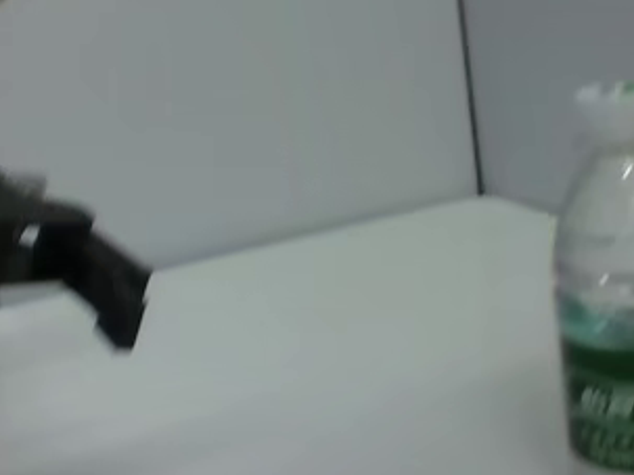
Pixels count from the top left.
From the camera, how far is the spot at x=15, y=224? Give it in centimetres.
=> 46.9
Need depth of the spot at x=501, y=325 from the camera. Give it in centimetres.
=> 75.1
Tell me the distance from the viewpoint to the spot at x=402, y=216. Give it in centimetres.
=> 100.2
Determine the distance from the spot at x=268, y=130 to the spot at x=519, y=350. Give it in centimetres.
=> 31.7
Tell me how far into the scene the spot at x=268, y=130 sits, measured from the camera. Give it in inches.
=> 37.5
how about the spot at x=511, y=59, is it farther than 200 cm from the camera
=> no
